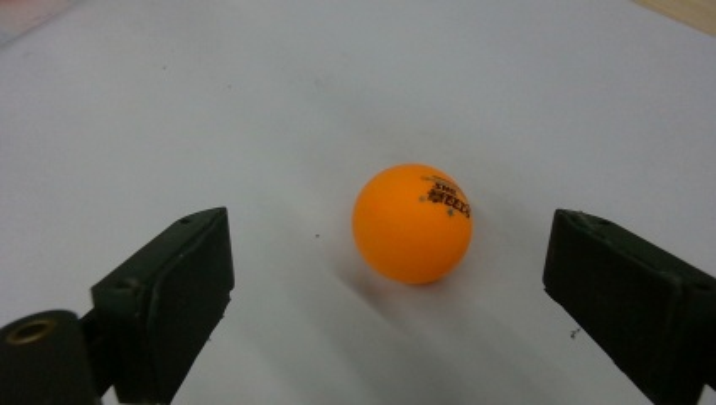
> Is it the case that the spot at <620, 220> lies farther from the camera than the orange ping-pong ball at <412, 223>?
yes
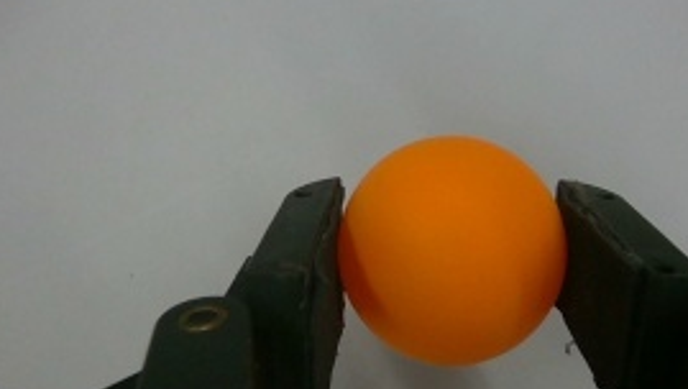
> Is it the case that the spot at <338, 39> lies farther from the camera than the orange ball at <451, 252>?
yes
